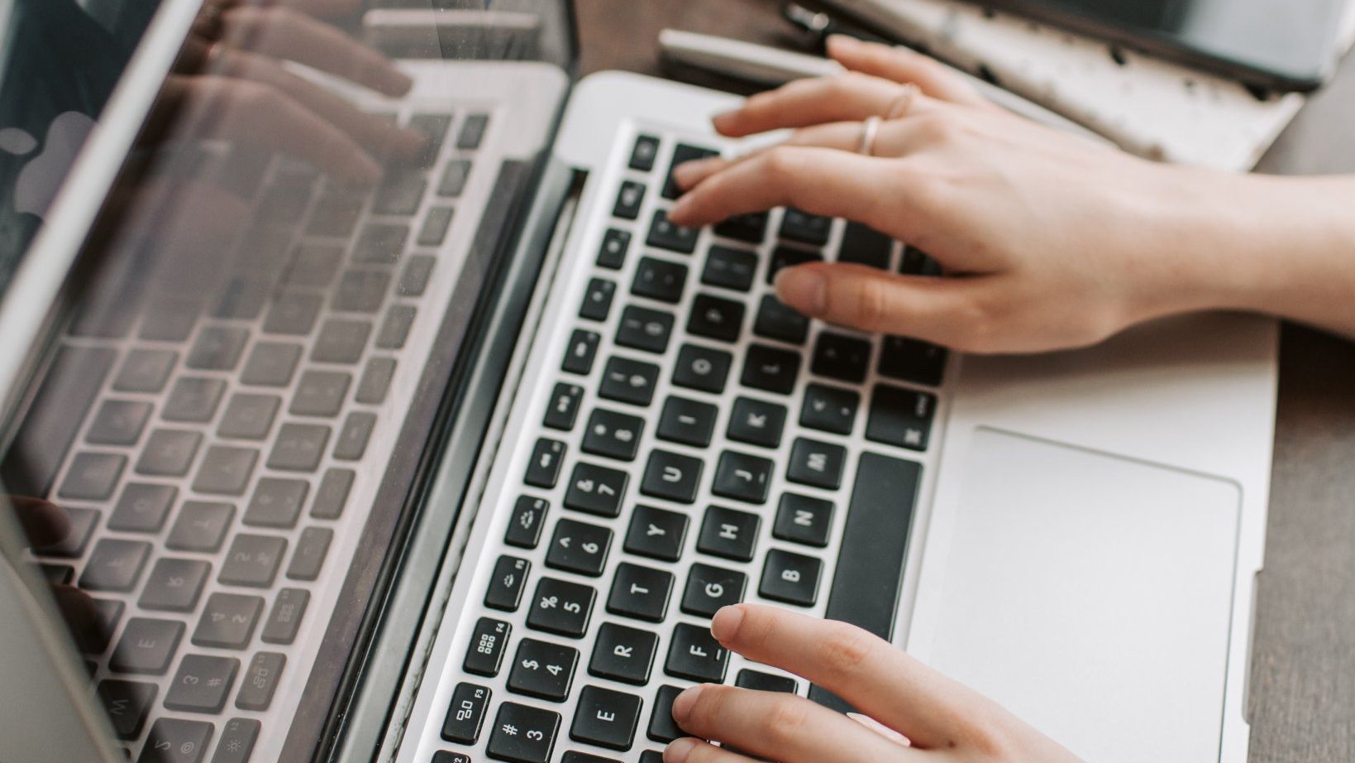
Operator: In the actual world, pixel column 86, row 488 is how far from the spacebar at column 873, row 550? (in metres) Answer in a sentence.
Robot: As the crow flies, pixel column 86, row 488 to the spacebar at column 873, row 550 is 0.181 metres.
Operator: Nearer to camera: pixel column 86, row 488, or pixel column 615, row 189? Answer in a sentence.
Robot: Between pixel column 86, row 488 and pixel column 615, row 189, the one more in the foreground is pixel column 86, row 488.
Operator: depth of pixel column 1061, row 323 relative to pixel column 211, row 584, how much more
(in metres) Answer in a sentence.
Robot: The distance from the camera to pixel column 1061, row 323 minus the distance to pixel column 211, row 584 comes out to 0.091 metres.
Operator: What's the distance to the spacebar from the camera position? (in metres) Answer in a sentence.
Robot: In this image, the depth of the spacebar is roughly 0.360 metres.
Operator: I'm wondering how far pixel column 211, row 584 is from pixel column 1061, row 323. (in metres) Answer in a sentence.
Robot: The estimated distance from pixel column 211, row 584 to pixel column 1061, row 323 is 0.220 metres.
